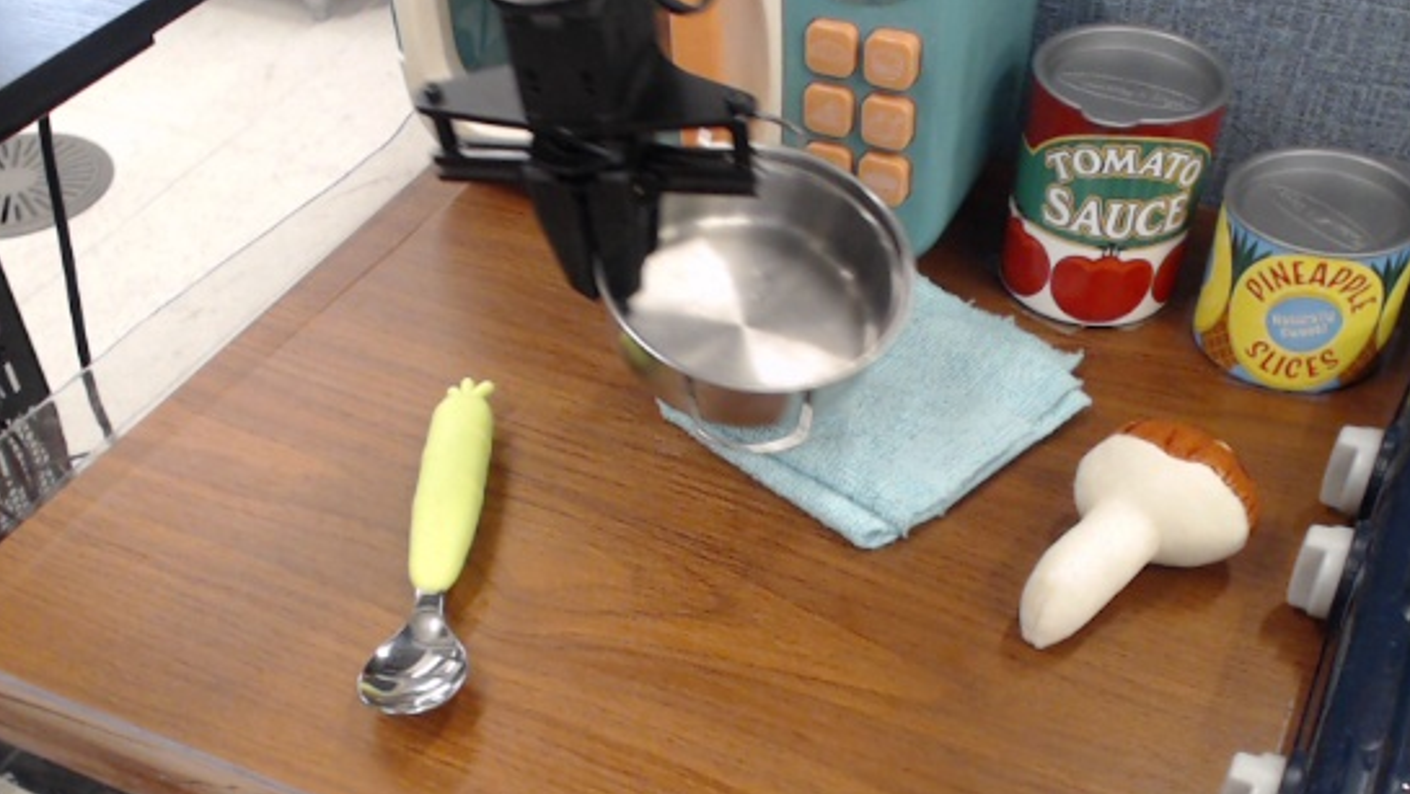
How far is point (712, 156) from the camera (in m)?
0.46
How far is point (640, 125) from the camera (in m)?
0.44
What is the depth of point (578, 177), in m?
0.47
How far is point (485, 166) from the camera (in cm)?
47.7
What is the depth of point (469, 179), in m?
0.48
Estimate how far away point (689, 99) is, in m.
0.45
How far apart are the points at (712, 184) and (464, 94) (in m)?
0.08
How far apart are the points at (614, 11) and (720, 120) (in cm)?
4.1
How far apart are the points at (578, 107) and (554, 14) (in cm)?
2.9
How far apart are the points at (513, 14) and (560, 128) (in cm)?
3.5
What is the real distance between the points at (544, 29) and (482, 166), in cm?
6.2
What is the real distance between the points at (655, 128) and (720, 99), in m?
0.02
